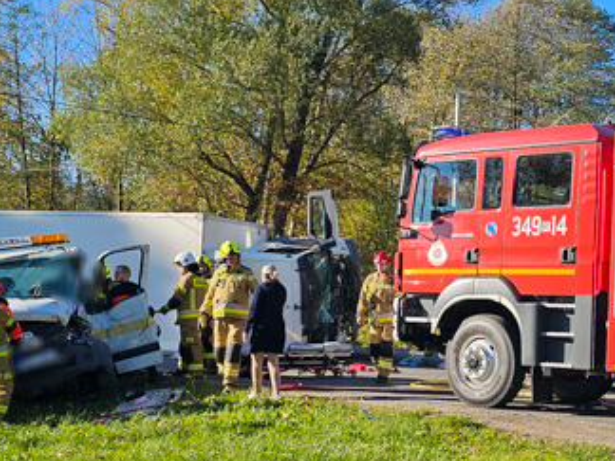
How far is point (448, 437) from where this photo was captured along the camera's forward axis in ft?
27.2

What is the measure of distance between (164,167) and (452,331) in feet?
51.8

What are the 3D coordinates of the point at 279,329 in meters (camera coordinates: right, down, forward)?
(-0.28, 1.05, 10.88)

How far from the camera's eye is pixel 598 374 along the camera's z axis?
10979mm

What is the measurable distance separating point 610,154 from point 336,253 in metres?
7.76

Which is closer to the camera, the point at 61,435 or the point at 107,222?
the point at 61,435

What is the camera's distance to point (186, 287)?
44.6ft

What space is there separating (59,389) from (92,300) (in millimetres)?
1288

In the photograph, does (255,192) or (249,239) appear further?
(255,192)

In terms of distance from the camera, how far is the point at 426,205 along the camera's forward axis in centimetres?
1176

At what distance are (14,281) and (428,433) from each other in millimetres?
6261

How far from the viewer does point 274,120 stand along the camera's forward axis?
2533 centimetres

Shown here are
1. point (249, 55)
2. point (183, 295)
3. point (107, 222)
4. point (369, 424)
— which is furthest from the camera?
point (249, 55)

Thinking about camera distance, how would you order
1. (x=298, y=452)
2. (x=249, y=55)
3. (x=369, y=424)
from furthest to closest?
(x=249, y=55), (x=369, y=424), (x=298, y=452)

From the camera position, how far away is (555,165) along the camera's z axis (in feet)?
35.0

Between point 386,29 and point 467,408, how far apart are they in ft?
51.3

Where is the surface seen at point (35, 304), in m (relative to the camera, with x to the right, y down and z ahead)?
(-2.99, 0.84, 11.63)

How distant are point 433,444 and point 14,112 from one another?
30.2m

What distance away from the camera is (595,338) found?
33.5 feet

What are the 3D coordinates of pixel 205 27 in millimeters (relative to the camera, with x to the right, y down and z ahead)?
(-2410, -4895, 25521)

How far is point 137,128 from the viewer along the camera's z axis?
2617 centimetres

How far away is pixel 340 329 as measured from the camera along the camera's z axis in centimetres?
1745

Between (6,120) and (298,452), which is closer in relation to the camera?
(298,452)
